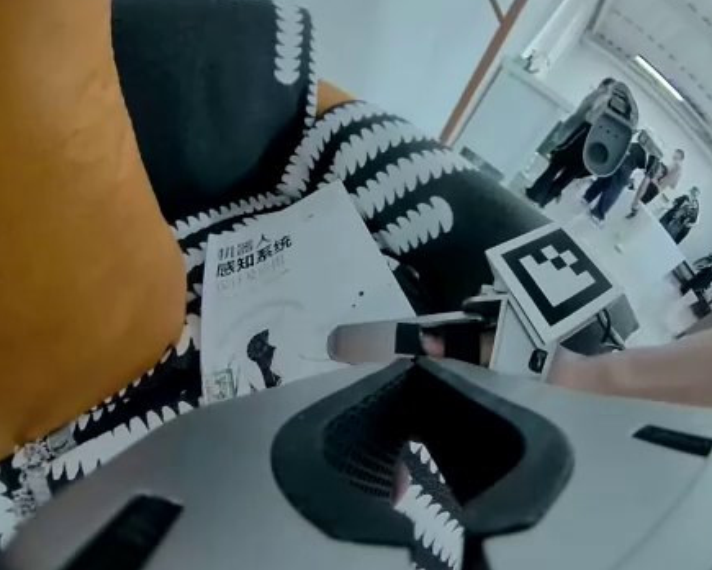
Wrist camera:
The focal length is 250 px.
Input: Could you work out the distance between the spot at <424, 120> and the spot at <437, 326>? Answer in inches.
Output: roughly 41.2 in
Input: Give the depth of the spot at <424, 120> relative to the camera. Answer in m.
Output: roughly 0.868 m
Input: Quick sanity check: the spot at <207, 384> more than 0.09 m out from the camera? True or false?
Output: true
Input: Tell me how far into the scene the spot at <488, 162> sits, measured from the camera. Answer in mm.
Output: roughly 1339 mm
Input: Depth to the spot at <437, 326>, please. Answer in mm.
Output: roughly 143 mm
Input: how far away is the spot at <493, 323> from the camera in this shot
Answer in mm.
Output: roughly 128 mm
